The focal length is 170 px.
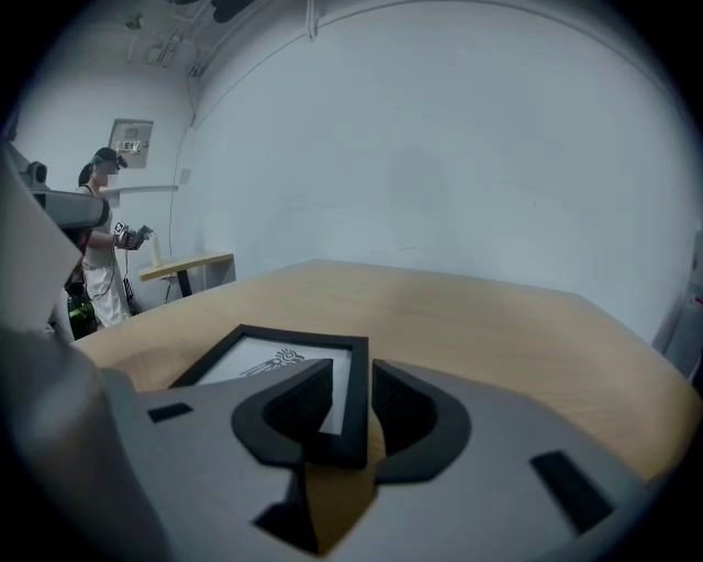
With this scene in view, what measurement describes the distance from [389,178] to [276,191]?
382 millimetres

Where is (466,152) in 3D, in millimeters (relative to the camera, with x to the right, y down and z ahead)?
(243, -278, 263)

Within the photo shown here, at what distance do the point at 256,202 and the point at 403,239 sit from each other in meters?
0.56

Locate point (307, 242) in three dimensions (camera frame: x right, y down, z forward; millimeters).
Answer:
(-145, -120, 498)

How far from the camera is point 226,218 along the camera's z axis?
653mm

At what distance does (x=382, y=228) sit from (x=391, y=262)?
0.288 feet

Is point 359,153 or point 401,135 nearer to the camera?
point 401,135

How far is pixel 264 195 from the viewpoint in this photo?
0.52 meters

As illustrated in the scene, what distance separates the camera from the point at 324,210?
1.455 feet

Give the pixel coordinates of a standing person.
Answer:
[104,236]

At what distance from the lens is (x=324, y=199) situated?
43.3 cm

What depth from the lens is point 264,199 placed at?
20.74 inches

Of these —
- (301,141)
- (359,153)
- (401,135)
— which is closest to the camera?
(401,135)

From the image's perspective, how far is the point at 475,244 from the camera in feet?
1.03

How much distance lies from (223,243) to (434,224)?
917 mm

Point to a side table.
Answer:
[192,261]

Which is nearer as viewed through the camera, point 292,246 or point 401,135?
point 401,135

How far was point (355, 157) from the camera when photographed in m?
0.37

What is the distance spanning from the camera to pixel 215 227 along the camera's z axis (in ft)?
2.32
